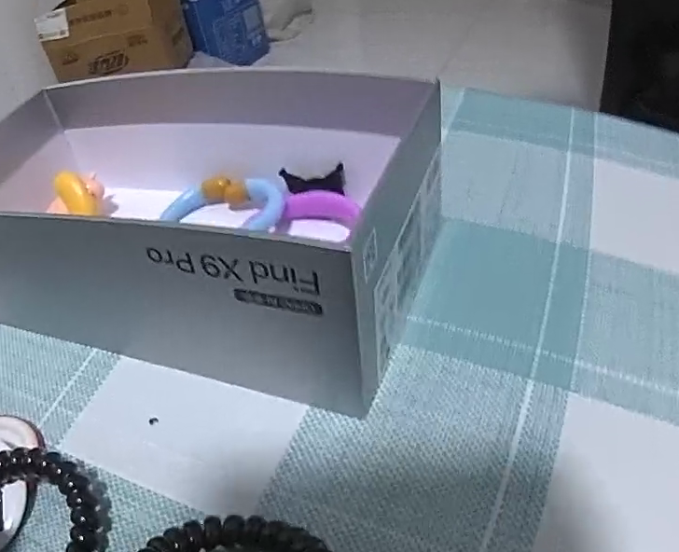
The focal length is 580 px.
1. Between the desk located at [547, 531] and the point at [128, 70], what's closest to the camera?
The desk located at [547, 531] and the point at [128, 70] differ in depth, and the closer of them is the desk located at [547, 531].
2. What distance is there between the grey box located at [183, 269] and the desk located at [547, 531]?
Straight-line distance, the grey box located at [183, 269] to the desk located at [547, 531]: 11.5 centimeters.
3. what's the real distance the point at [195, 526] to the point at [137, 378]
From the point at [195, 526] to the point at [137, 378] it is 6.9 centimeters.
4. How far do you reckon the point at [553, 251] is from the point at [416, 439]?
Going straight from the point at [553, 251] to the point at [416, 439] covers 10.0 centimeters.
5. From the camera's point of view, which is nearer: the point at [553, 251] or the grey box located at [183, 269]?
Comparing the point at [553, 251] with the grey box located at [183, 269], the nearer to the camera is the grey box located at [183, 269].
6. Estimate how far from the lens the point at [137, 378] is.
In camera coordinates, the point at [137, 378] has a depth of 18.0 centimeters.
